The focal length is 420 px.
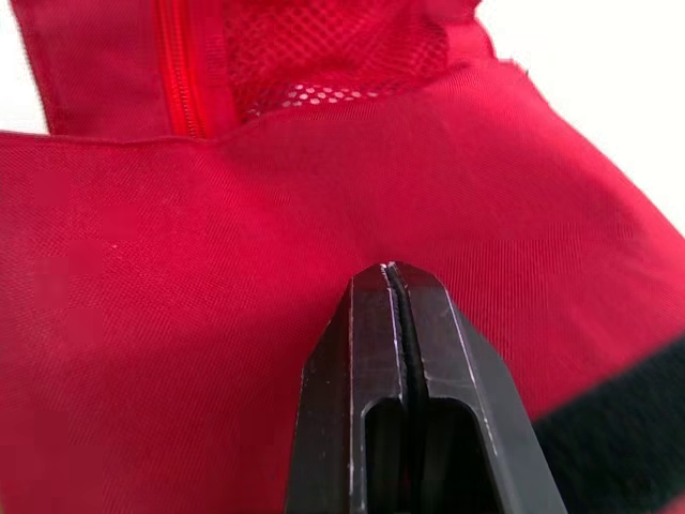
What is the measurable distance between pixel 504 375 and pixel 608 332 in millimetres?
49

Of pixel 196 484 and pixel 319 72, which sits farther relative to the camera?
pixel 319 72

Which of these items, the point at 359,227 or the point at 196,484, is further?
the point at 359,227

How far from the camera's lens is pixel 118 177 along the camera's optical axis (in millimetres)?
101

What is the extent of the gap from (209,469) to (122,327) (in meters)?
0.034

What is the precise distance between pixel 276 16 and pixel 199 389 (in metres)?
0.106

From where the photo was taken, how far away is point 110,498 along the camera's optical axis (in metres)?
0.078

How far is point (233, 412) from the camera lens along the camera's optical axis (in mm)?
84

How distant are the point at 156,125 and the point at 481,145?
0.294 ft

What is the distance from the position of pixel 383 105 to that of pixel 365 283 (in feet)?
0.216

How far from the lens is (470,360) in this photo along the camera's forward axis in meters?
0.062

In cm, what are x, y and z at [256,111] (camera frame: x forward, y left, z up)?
(12.0, 2.5, 4.2)

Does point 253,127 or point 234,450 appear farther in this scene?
point 253,127

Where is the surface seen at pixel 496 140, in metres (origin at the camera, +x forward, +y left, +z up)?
(0.117, -0.044, 0.033)

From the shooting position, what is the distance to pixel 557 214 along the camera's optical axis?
0.356ft

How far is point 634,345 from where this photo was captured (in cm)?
9.4

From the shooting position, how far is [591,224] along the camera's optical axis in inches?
4.25

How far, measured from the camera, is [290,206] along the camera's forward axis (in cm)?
10.5

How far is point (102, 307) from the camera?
88 mm

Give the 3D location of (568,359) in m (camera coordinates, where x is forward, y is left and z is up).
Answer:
(0.091, -0.051, -0.022)

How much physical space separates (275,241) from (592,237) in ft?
0.267
